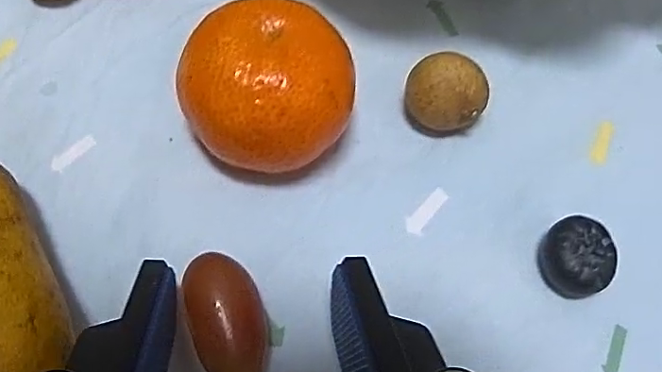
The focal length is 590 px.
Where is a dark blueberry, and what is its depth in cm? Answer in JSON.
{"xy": [576, 254], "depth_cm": 12.8}
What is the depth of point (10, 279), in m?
0.110
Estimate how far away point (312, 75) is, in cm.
13.3
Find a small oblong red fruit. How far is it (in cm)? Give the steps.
Pixel: (220, 296)
Endpoints: (190, 331), (264, 308)
Size in the image = sqrt((264 - 190)**2 + (331 - 308)**2) = 77 px
Actual size ~ 1.7 cm
Distance = focal length * actual size / size in the image = 590 * 1.7 / 77 = 13.0 cm
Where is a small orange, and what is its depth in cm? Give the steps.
Pixel: (267, 71)
Endpoints: (179, 61), (351, 106)
Size in the image = sqrt((351 - 179)**2 + (106 - 61)**2) = 178 px
Actual size ~ 4.3 cm
Distance = focal length * actual size / size in the image = 590 * 4.3 / 178 = 14.3 cm
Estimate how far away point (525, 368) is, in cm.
12.3
